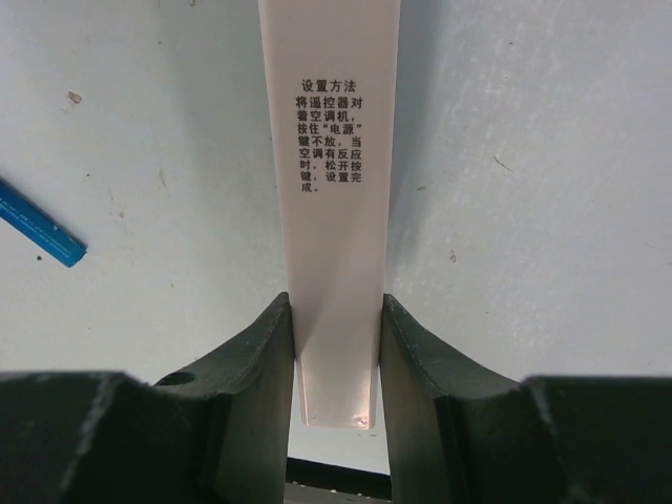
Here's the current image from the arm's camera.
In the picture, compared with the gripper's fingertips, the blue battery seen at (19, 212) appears higher.
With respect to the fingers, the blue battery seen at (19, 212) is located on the left.
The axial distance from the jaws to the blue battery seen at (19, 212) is 3.5 centimeters.
